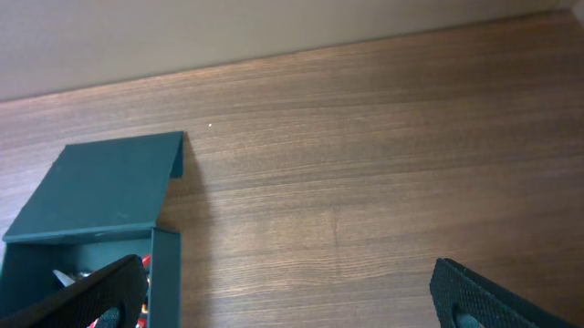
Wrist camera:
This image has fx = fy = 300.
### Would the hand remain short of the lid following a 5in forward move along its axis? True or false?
True

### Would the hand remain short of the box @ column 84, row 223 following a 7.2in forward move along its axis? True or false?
True

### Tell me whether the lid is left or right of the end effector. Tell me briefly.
Left.

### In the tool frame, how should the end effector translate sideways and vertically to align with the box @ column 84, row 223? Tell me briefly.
The gripper should go 10.3in to the left and 6.1in down.

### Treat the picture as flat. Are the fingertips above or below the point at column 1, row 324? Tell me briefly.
In the picture, the fingertips are above the point at column 1, row 324.

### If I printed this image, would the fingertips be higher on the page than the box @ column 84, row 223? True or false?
False.

